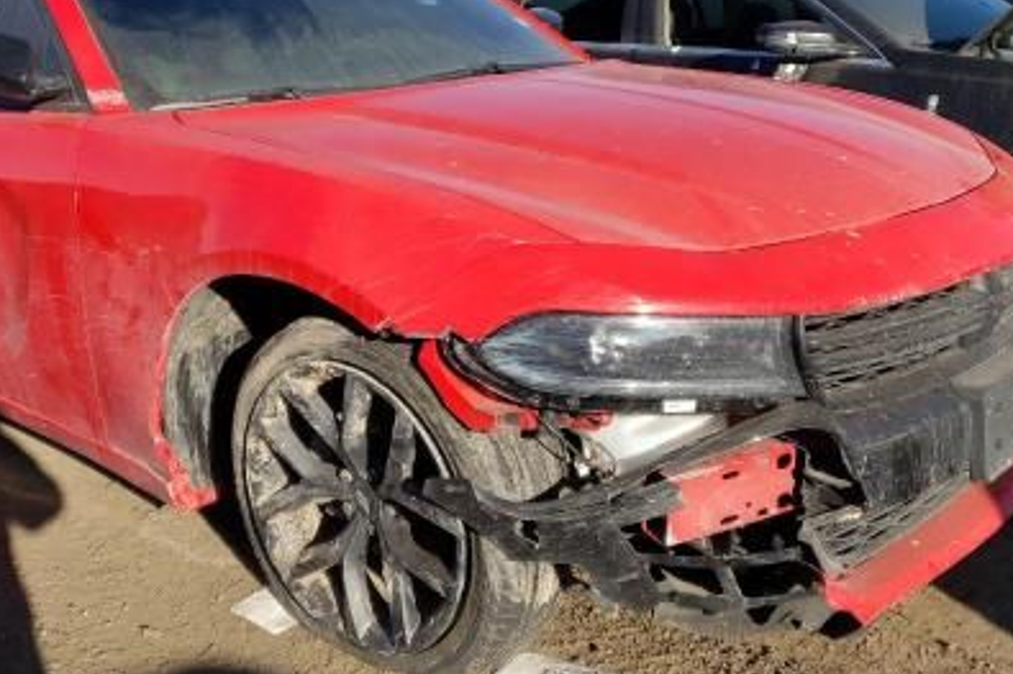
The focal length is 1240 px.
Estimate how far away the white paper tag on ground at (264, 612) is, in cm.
294.9
